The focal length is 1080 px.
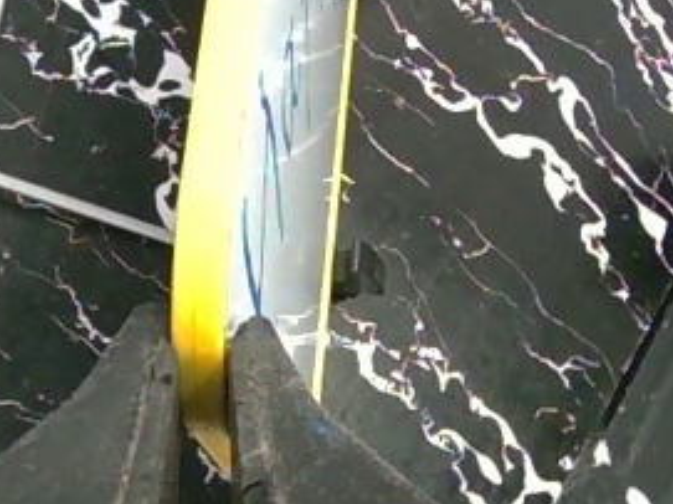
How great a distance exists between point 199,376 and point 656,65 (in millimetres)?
492

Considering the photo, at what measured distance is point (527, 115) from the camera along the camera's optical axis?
517mm

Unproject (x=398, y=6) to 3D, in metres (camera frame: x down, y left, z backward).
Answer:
(-0.112, -0.027, -0.490)

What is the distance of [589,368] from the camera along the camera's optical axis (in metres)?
0.502

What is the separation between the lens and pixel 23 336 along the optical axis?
36.4cm

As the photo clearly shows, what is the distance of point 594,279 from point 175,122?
21.7 cm

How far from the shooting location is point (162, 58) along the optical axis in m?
0.418

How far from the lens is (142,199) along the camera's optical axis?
400mm

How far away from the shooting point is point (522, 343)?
0.484 meters

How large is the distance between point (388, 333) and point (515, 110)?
5.36 inches

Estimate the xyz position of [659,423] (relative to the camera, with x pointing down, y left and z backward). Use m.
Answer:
(0.078, -0.147, -0.517)

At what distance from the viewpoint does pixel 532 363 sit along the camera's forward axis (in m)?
0.484

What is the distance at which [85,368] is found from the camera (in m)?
0.374

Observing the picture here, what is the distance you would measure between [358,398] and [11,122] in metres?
0.172

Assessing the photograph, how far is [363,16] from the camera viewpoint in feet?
1.568

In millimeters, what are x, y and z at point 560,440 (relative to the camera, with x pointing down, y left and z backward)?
(81, -95, -483)
